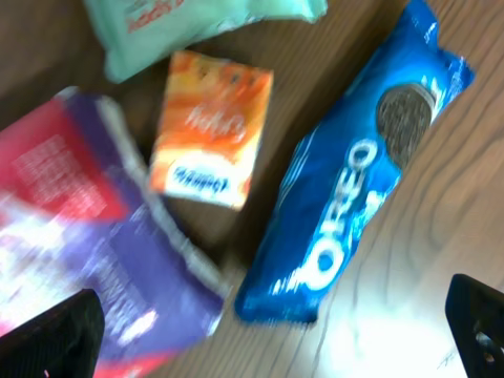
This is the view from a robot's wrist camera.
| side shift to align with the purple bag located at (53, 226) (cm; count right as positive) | -9.2 |
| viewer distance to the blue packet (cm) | 17.2 |
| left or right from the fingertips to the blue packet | right |
